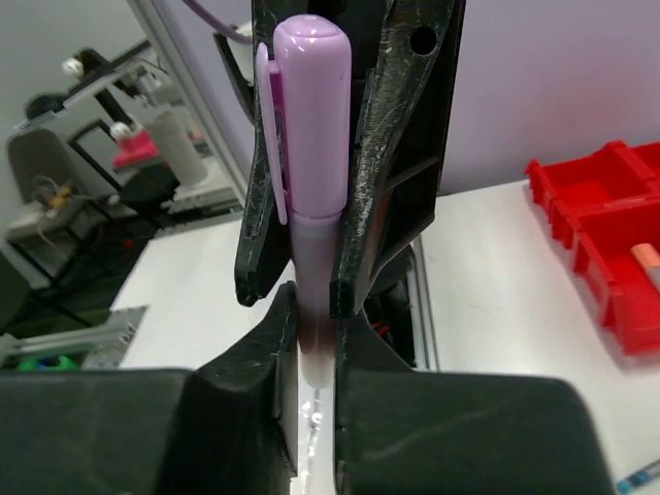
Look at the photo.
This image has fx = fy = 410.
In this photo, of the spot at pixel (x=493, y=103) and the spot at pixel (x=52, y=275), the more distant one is the spot at pixel (x=52, y=275).
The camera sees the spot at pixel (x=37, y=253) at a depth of 94 in.
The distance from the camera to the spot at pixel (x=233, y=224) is 35 in.
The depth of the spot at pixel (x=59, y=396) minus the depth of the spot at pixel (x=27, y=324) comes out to -89 in.
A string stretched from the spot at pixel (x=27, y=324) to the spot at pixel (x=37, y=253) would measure 16 in.
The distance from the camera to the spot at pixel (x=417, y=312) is 23 in.
